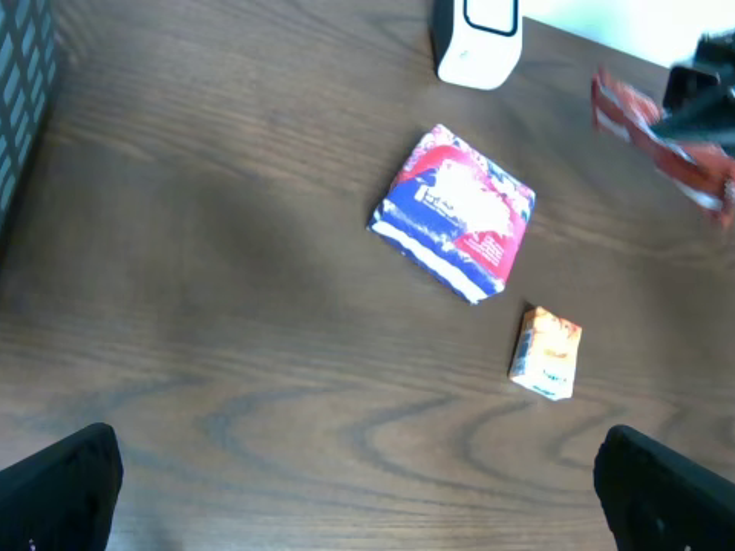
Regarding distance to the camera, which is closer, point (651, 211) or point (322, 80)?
point (322, 80)

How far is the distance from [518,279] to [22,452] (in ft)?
1.483

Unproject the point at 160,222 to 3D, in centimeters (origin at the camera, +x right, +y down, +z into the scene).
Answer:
(-17.0, -4.3, 40.3)

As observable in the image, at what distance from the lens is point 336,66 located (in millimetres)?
530

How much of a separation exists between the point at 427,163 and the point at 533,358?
211mm

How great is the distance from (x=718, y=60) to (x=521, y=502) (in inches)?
15.49

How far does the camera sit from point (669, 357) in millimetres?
572

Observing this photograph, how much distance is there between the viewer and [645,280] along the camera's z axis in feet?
1.967

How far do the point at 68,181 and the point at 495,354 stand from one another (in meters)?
0.403

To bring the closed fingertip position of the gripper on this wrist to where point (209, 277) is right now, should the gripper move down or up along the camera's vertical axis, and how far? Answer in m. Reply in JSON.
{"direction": "up", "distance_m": 0.032}

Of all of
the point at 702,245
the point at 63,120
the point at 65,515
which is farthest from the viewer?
the point at 702,245

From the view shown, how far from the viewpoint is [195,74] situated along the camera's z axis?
1.516ft

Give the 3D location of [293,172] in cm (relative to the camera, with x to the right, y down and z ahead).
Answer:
(-7.0, -9.7, 46.6)

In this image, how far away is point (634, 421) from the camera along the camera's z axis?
0.522 m

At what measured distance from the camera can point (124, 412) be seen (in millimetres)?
348

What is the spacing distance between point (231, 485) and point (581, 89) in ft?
2.132

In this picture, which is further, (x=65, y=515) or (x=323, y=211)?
(x=323, y=211)

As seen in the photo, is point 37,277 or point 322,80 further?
point 322,80

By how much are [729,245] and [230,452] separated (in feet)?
2.307

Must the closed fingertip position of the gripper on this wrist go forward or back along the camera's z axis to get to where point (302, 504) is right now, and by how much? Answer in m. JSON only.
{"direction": "forward", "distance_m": 0.278}

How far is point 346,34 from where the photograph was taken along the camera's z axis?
1.812 feet

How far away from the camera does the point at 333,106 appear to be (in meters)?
0.510

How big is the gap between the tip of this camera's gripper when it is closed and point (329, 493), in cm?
31.9

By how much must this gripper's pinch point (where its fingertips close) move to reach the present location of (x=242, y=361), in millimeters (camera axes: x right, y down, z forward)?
(-96, 34, 296)

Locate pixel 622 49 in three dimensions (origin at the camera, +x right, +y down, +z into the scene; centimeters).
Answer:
(37.3, -33.1, 73.2)

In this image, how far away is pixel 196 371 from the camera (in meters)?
0.376

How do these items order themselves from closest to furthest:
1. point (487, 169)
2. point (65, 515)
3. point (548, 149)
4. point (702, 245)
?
point (65, 515)
point (487, 169)
point (548, 149)
point (702, 245)
